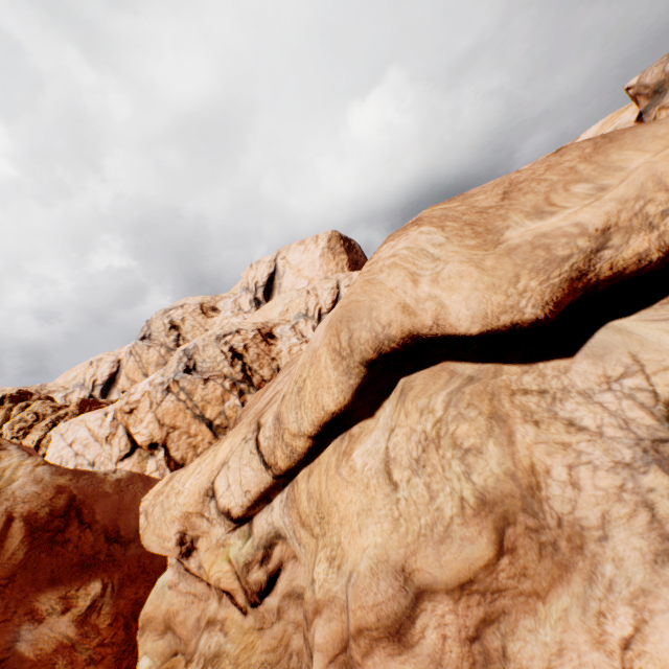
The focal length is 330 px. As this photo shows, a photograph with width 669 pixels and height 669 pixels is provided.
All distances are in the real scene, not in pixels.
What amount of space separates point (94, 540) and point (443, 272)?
65.0 feet

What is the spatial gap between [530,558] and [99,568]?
18.9 m

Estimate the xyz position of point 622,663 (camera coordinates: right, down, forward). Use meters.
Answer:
(3.07, 3.50, 3.56)

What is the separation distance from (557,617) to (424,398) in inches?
139

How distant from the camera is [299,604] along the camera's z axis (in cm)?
834

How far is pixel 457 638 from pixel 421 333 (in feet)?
16.8

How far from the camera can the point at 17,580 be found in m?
13.6

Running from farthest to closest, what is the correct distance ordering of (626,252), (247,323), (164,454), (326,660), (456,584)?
(247,323)
(164,454)
(326,660)
(456,584)
(626,252)

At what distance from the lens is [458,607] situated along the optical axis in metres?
5.48

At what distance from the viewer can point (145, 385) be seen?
40438 mm

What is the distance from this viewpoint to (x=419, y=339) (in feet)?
22.4

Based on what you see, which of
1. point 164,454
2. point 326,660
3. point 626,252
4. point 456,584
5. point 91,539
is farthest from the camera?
point 164,454

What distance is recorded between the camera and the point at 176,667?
1039 centimetres

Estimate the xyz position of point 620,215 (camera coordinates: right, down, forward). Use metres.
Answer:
(4.57, -1.90, 5.35)

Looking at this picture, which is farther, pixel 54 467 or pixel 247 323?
pixel 247 323

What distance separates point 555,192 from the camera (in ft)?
21.6

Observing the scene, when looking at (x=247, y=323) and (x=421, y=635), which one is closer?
(x=421, y=635)

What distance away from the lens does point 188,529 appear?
10594 mm

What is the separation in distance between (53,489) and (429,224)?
19.9 meters

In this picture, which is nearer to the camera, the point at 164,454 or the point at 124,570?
the point at 124,570

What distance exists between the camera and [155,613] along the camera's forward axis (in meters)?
11.7

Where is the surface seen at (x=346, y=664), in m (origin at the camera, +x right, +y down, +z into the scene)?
(0.24, 6.47, 6.56)

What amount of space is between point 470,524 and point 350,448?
273 centimetres
